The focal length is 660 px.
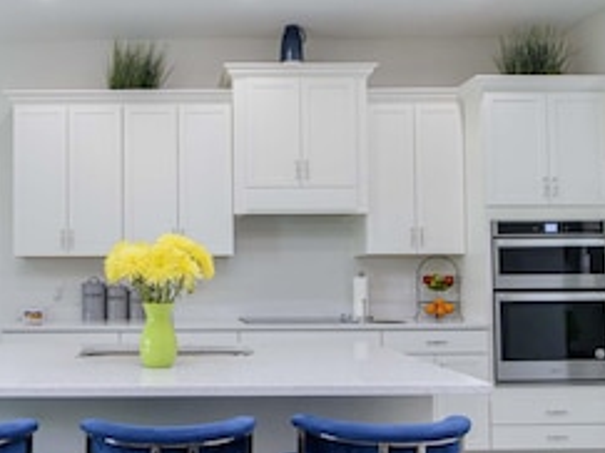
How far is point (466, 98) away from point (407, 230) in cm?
98

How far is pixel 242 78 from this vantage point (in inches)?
185

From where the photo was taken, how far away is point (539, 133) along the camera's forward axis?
4.97m

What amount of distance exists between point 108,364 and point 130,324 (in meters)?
2.01

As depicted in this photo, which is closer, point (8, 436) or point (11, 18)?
point (8, 436)

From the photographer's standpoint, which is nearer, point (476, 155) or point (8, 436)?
point (8, 436)

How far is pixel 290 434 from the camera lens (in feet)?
8.09

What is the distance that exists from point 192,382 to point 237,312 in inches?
115

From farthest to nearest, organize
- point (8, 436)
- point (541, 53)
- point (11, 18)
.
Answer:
point (541, 53)
point (11, 18)
point (8, 436)

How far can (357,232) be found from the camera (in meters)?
5.15

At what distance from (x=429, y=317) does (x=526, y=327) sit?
0.63 meters

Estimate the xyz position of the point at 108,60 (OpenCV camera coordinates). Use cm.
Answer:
(-147, -123, 489)

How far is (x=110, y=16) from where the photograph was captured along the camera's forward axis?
14.7ft

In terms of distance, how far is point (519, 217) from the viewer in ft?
16.0

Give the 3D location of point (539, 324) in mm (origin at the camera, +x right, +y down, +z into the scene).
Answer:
(1452, 673, 4739)

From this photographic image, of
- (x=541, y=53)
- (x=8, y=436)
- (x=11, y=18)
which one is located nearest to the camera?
(x=8, y=436)

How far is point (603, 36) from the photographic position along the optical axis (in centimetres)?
525

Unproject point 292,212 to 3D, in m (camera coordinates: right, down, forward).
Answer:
(-0.11, -0.08, 4.76)

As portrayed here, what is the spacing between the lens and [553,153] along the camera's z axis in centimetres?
497

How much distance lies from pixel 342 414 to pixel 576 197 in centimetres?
305

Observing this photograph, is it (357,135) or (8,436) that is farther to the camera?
(357,135)

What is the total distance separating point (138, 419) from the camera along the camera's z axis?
90.9 inches

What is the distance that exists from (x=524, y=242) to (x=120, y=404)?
3.28 m
